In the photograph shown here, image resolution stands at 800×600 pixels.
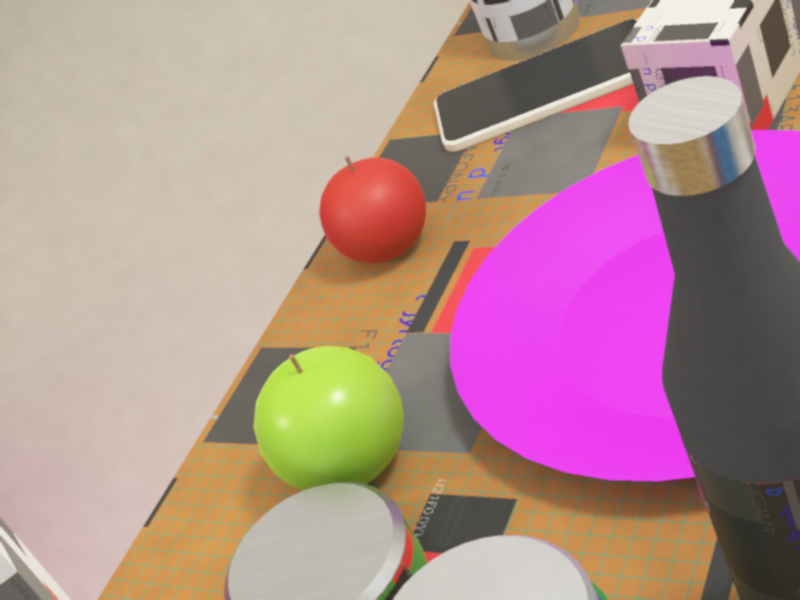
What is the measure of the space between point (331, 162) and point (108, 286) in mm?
524

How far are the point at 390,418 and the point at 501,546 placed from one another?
187mm

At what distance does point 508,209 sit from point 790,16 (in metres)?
0.191

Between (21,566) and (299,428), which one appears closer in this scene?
(21,566)

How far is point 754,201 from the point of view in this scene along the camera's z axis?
34.9cm

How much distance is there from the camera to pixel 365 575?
0.534 metres

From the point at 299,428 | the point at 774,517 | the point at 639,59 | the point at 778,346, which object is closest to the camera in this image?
the point at 778,346

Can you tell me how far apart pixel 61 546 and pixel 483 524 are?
64.65 inches

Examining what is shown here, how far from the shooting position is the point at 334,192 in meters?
0.738

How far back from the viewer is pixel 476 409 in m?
0.606

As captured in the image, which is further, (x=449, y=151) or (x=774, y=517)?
(x=449, y=151)

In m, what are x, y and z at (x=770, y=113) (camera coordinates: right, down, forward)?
(0.205, -0.103, 0.721)

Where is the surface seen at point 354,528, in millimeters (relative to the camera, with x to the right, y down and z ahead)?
(-19, 98, 557)

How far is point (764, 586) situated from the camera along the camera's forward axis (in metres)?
0.427

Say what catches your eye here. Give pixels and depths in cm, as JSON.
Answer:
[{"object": "bottle", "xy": [729, 327], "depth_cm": 36.6}]

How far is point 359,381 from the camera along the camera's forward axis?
59.7 cm

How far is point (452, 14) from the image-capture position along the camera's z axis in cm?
301.2

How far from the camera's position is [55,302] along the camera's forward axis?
2696 millimetres
